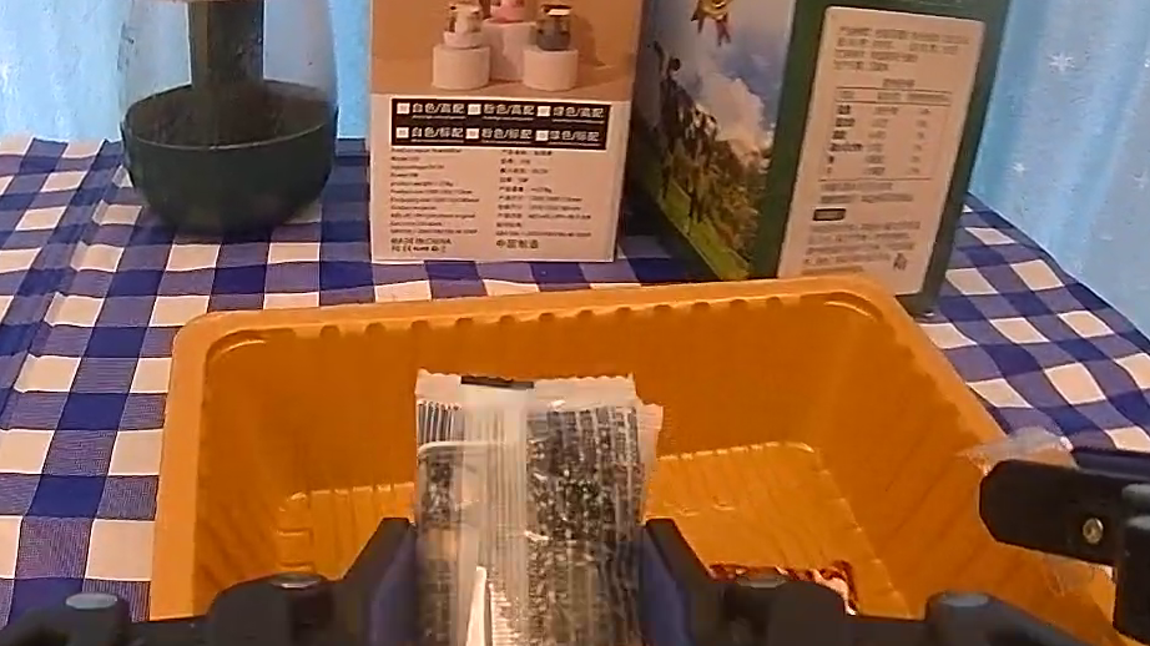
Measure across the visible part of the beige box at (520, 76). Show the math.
Real size ≈ 13.1 cm
Edge pixels: (371, 71), (632, 81)
Apparent size = √((632 − 371)² + (81 − 71)²) = 261 px
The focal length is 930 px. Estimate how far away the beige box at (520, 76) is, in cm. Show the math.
Depth = focal length × real size / apparent size = 930 × 13.1 / 261 = 46.7 cm
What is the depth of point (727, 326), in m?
0.35
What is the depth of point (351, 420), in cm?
32.8
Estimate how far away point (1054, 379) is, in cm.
43.6
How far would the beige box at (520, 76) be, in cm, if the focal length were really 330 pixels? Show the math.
Depth = focal length × real size / apparent size = 330 × 13.1 / 261 = 16.6 cm
